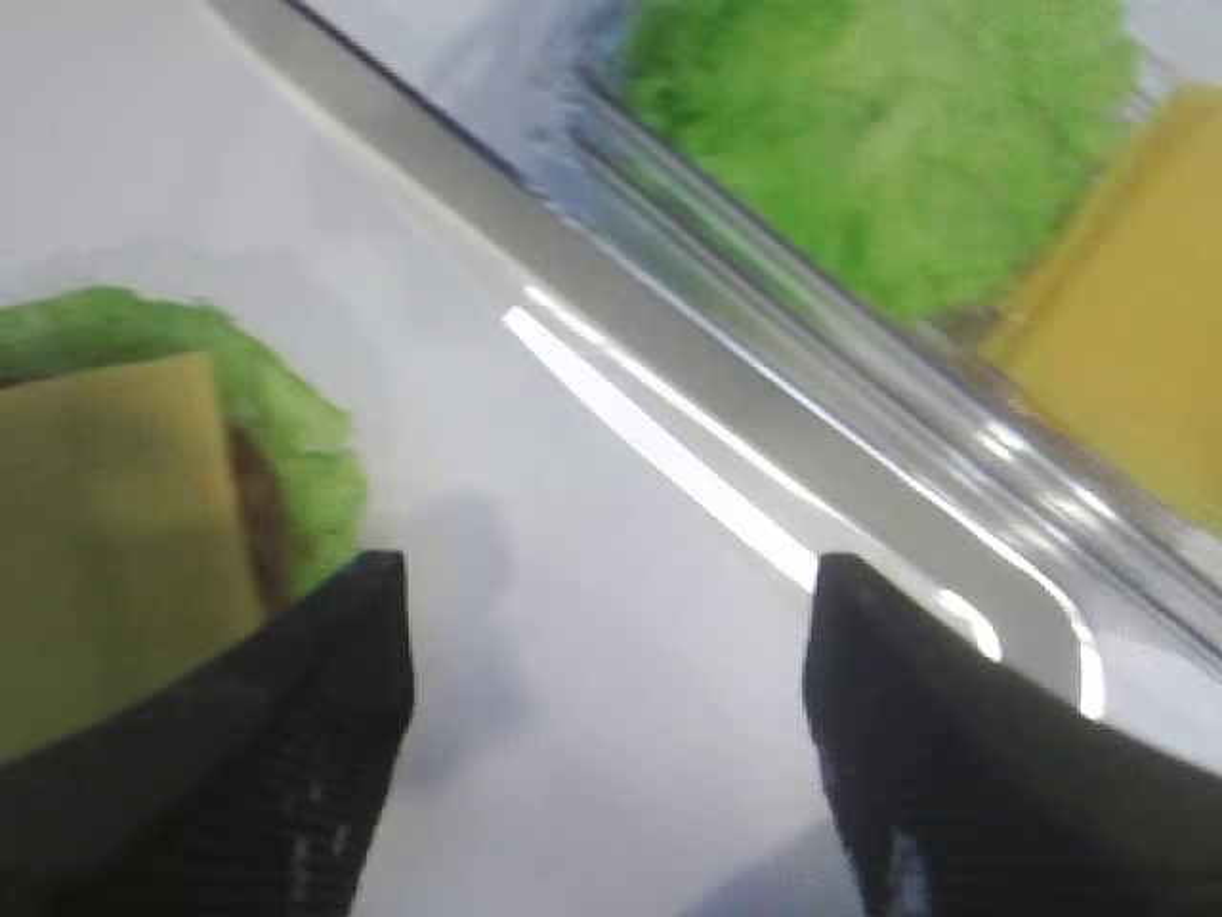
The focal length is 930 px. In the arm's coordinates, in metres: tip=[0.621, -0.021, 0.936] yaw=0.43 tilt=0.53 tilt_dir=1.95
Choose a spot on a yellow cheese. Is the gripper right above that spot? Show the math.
Yellow cheese: at (125, 568)
Spot straight below the gripper: (597, 597)
Offset right in the picture ≈ -0.088 m
Offset up in the picture ≈ 0.006 m
Picture right, in the arm's axes = (cos(yaw), sin(yaw)) = (cos(0.43), sin(0.43)) = (0.909, 0.417)
Picture up, in the arm's axes = (-sin(yaw), cos(yaw)) = (-0.417, 0.909)
Move = offset right · picture right + offset up · picture up = -0.088 · (0.909, 0.417) + 0.006 · (-0.417, 0.909) = (-0.082, -0.031) m
New position = tip + move = (0.621, -0.021) + (-0.082, -0.031) = (0.539, -0.052) m
Length of the move = √((-0.082)² + (-0.031)²) = 0.088 m
Lined up (within 0.02 m)? 0.088 ≥ 0.02, so no
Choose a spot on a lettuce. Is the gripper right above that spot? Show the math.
Lettuce: at (100, 325)
Spot straight below the gripper: (597, 597)
Offset right in the picture ≈ -0.104 m
Offset up in the picture ≈ 0.056 m
Picture right, in the arm's axes = (cos(yaw), sin(yaw)) = (cos(0.43), sin(0.43)) = (0.909, 0.417)
Picture up, in the arm's axes = (-sin(yaw), cos(yaw)) = (-0.417, 0.909)
Move = offset right · picture right + offset up · picture up = -0.104 · (0.909, 0.417) + 0.056 · (-0.417, 0.909) = (-0.118, 0.008) m
New position = tip + move = (0.621, -0.021) + (-0.118, 0.008) = (0.503, -0.013) m
Length of the move = √((-0.118)² + 0.008²) = 0.118 m
Lined up (within 0.02 m)? 0.118 ≥ 0.02, so no
